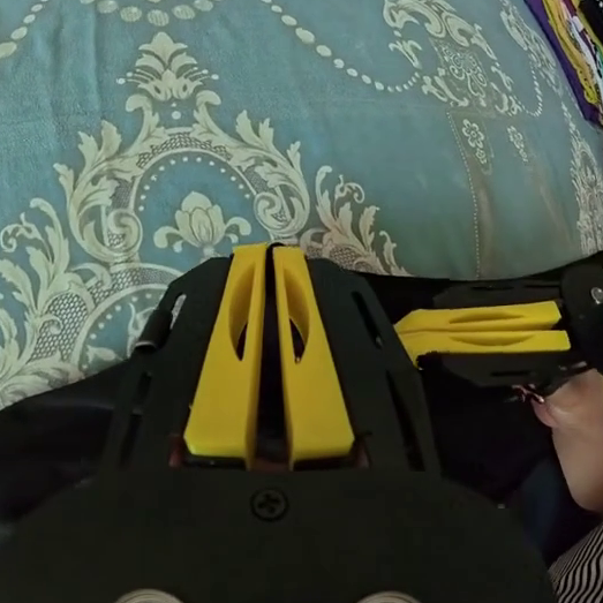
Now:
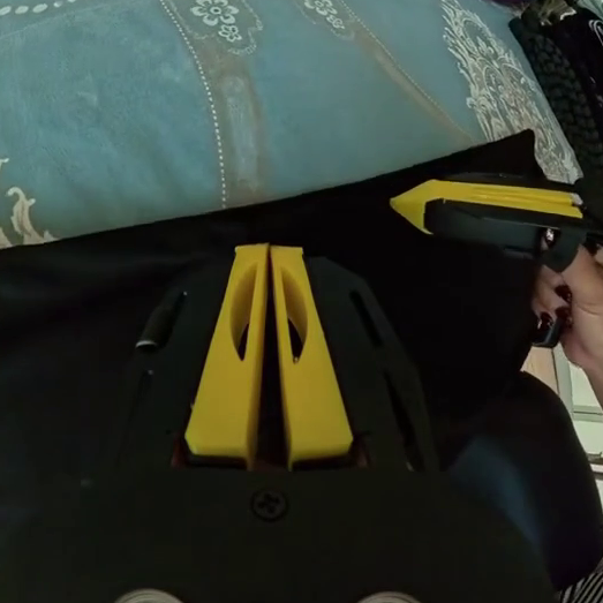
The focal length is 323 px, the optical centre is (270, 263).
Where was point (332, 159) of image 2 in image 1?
[519, 258]
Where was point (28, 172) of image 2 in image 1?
[391, 223]
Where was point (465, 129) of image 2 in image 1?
[574, 247]
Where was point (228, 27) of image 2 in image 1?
[480, 150]
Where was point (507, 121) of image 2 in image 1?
[595, 240]
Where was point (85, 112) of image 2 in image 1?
[421, 192]
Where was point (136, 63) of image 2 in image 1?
[442, 165]
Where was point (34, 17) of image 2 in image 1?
[377, 93]
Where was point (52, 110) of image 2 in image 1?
[403, 182]
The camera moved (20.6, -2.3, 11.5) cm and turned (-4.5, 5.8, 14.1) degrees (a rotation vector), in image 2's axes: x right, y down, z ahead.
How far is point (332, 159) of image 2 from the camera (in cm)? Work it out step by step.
In image 1: (519, 258)
Lens distortion: too large to triangulate
Depth: about 23.3 cm
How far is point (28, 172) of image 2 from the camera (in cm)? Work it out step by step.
In image 1: (391, 223)
Lens distortion: too large to triangulate
Depth: about 15.5 cm
